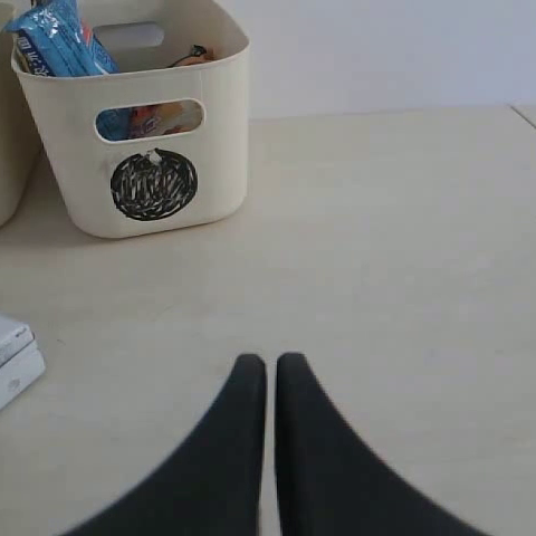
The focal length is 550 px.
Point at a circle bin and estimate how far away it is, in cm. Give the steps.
Pixel: (192, 183)
Edges: (35, 118), (247, 118)
Span in the image = 247 - 35 = 212 px
Physical span ≈ 15.7 cm
Distance from the camera = focal length * physical span / span in the image = 550 * 15.7 / 212 = 40.7 cm
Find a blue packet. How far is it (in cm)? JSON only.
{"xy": [55, 45], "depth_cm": 41.7}
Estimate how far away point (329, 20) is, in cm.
60.4
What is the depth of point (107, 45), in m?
0.590
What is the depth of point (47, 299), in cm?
40.8
